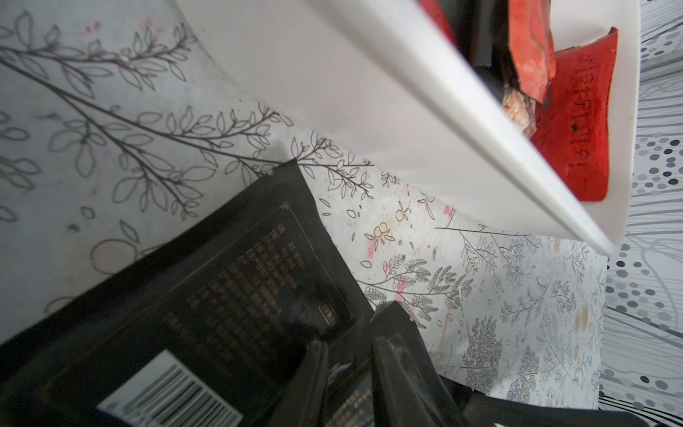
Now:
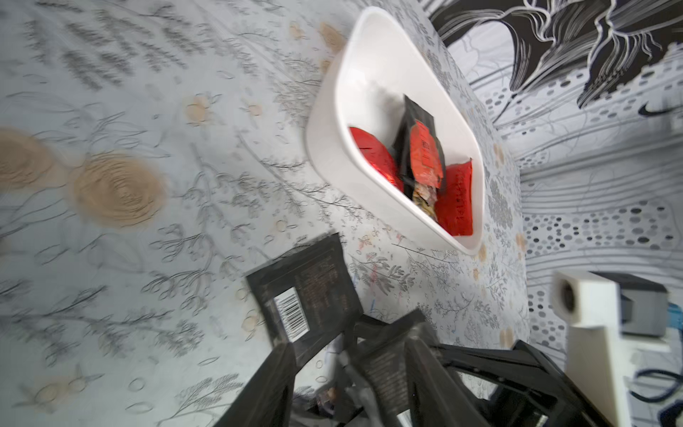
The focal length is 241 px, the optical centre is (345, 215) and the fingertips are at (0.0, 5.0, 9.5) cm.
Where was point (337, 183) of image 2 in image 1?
[301, 113]
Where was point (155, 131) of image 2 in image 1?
out of view
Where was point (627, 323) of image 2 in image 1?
out of view
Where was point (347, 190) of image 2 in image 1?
[334, 130]
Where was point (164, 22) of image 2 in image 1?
out of view
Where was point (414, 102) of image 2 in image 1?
out of view
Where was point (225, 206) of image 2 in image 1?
out of view
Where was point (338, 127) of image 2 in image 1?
out of view
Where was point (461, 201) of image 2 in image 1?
[586, 128]
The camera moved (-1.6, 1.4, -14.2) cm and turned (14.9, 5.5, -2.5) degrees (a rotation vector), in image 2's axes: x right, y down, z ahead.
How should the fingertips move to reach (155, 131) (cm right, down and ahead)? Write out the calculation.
Match in image 1: out of view, so can't triangulate
Estimated depth ~ 14.9 cm
Right of the camera ~ -11.8 cm
Down from the camera ~ -4.9 cm
Offset = (right, down, depth) - fingertips = (-11.8, -4.9, 14.9) - (0.0, 5.0, 9.5) = (-11.8, -9.9, 5.4) cm
Between the fingers? no
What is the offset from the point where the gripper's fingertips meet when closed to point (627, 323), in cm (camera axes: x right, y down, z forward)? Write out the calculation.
Match in image 1: out of view, so can't triangulate
Estimated depth ~ 14.4 cm
Right of the camera ~ 17.0 cm
Down from the camera ~ 6.1 cm
Offset = (right, down, depth) - fingertips = (17.0, 6.1, 14.4) - (0.0, 5.0, 9.5) = (17.0, 1.1, 4.9) cm
Between the fingers? no
